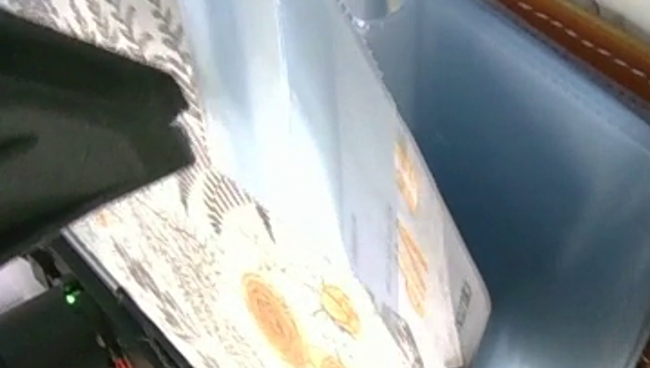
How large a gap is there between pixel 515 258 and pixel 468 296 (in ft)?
0.043

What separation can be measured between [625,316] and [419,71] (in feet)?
0.180

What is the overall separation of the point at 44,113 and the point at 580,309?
129 millimetres

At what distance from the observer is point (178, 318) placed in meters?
0.391

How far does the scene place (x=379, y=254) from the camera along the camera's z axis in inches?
6.30

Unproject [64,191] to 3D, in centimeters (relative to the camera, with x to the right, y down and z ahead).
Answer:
(-6.2, 0.3, 20.5)

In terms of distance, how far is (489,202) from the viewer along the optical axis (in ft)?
0.444

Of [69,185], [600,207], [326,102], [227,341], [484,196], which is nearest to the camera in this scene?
[600,207]

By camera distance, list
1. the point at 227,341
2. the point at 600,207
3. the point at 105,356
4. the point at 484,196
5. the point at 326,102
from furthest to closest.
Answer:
the point at 105,356 > the point at 227,341 > the point at 326,102 > the point at 484,196 > the point at 600,207

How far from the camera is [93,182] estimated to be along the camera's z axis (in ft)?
0.675

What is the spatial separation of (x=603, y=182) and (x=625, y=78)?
0.015 m

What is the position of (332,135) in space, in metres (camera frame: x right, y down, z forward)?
(0.002, -0.010, 0.163)

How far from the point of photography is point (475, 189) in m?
0.137

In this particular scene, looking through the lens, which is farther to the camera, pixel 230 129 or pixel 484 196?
pixel 230 129

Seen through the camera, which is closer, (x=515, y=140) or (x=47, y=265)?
(x=515, y=140)

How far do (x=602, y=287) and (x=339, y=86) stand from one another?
0.206 feet

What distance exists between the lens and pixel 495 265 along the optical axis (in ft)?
0.456

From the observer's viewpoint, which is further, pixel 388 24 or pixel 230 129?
pixel 230 129

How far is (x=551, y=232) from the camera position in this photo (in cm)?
12.4

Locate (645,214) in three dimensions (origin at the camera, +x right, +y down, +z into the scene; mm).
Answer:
(46, 4, 107)

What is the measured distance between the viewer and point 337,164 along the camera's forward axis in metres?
0.165

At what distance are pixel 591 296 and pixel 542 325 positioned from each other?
0.047 feet

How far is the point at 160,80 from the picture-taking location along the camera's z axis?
0.735 feet
